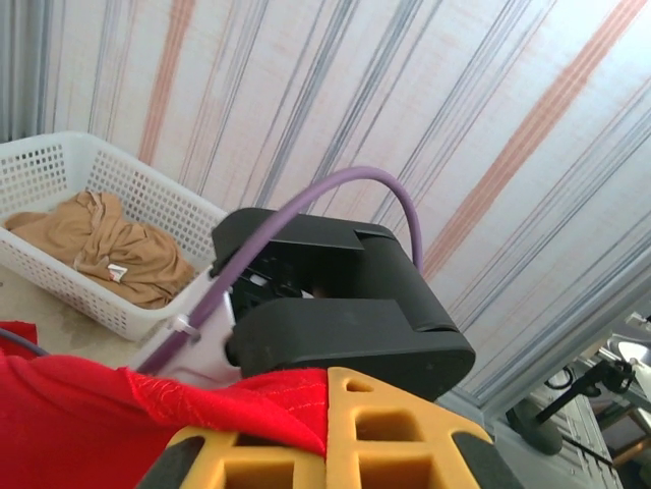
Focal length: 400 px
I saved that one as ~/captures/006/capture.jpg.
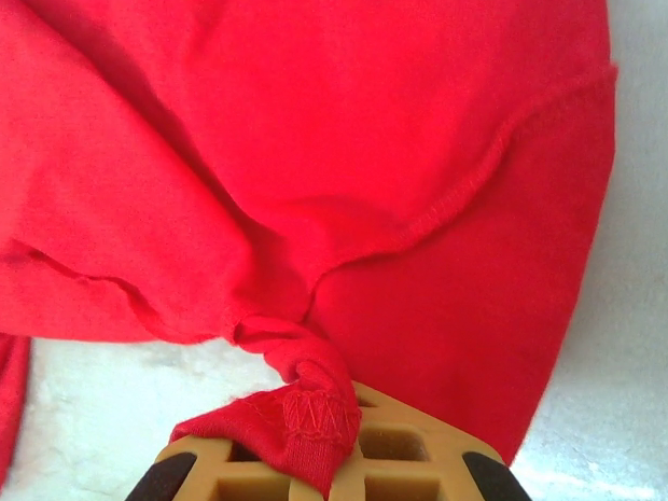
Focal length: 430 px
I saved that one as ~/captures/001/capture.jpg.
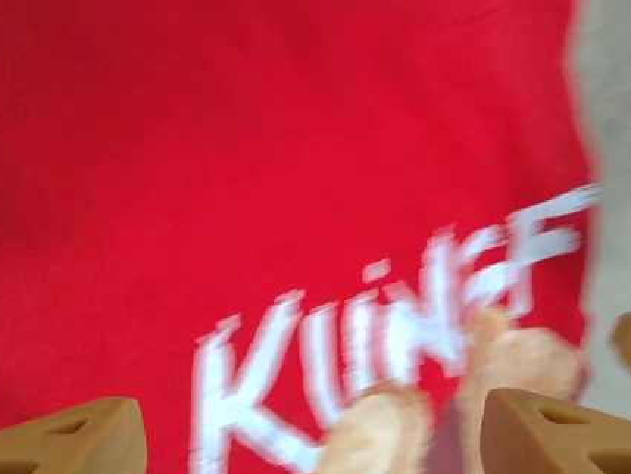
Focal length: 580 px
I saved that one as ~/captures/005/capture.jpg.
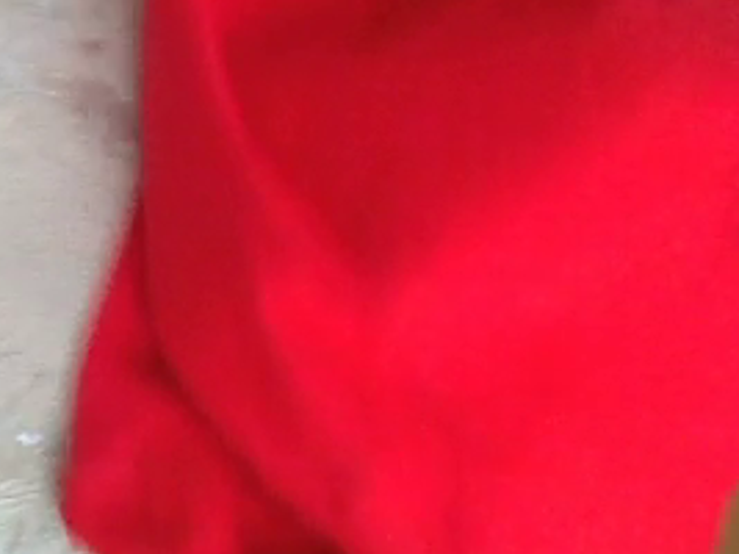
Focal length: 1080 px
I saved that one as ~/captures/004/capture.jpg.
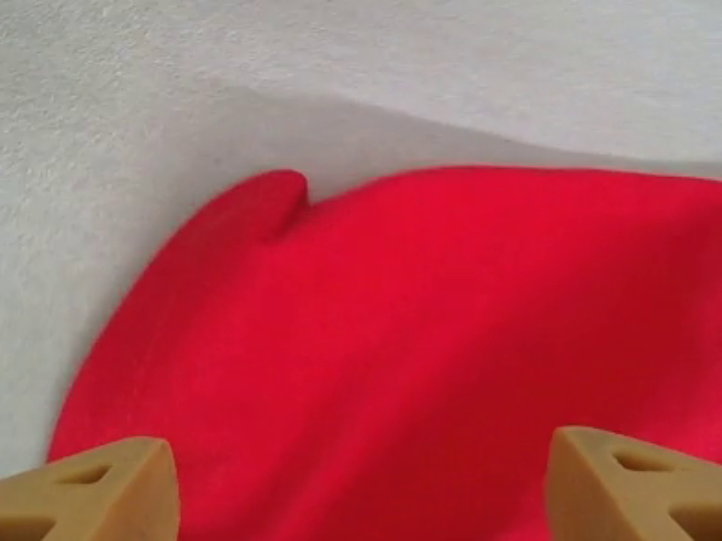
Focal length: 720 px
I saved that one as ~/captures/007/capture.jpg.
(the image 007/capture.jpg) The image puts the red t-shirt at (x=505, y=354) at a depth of 0.172 m.
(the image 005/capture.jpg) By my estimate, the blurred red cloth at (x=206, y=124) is 0.157 m from the camera.
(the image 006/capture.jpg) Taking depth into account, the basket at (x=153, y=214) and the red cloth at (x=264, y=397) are 0.673 m apart.
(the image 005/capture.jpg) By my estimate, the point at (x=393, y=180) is 0.203 m from the camera.
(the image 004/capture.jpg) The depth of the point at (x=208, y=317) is 0.199 m.
